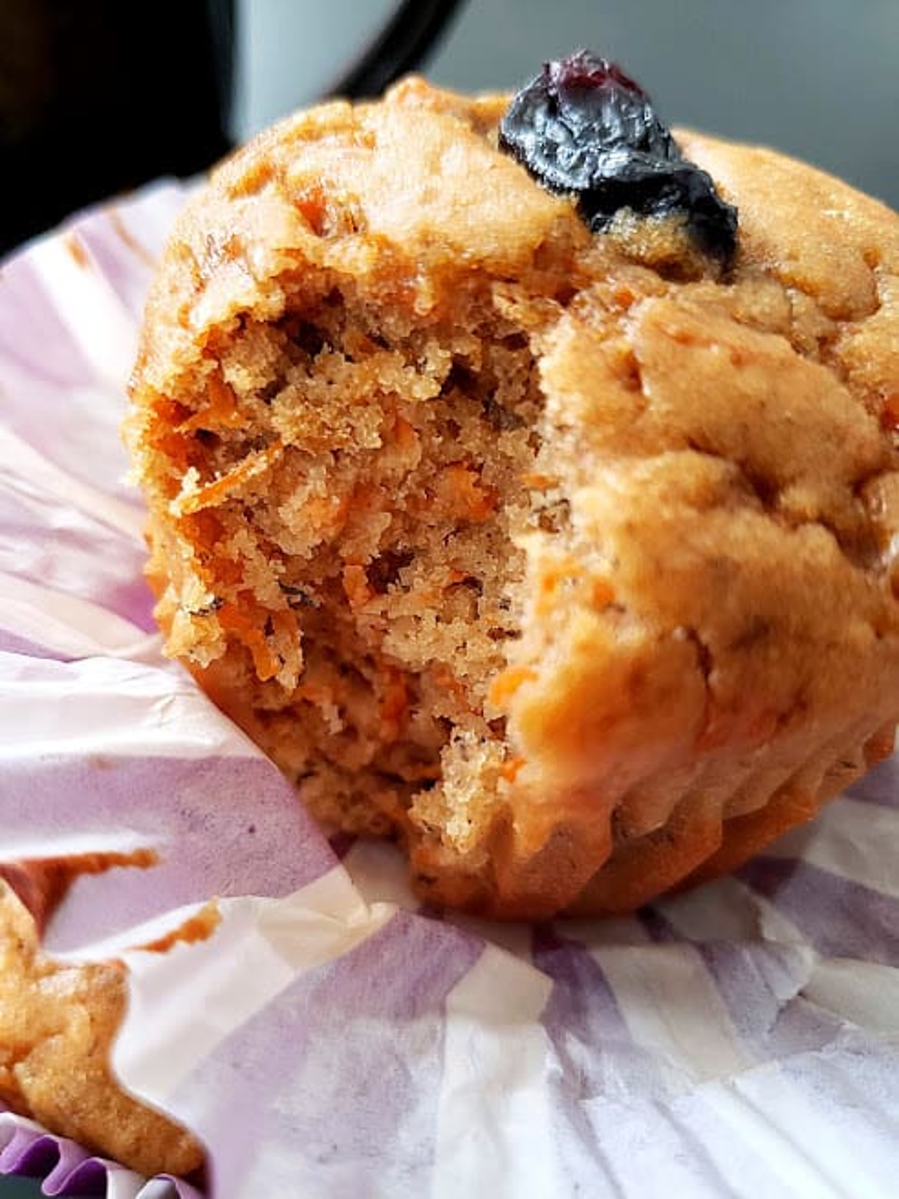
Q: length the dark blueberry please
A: 1.7 cm
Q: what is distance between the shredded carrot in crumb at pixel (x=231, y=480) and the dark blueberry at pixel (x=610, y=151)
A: 3.2 cm
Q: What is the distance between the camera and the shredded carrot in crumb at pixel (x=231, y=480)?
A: 12.1 cm
